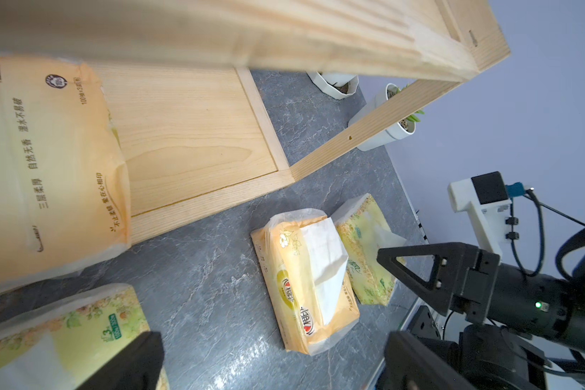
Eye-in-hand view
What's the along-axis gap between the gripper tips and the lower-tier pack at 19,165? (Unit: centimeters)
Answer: 6.9cm
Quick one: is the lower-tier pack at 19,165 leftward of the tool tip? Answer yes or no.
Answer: Yes
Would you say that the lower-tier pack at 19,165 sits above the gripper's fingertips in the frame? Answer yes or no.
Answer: Yes
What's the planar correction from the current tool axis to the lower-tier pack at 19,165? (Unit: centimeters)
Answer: 14.2cm to the left, then 4.8cm up
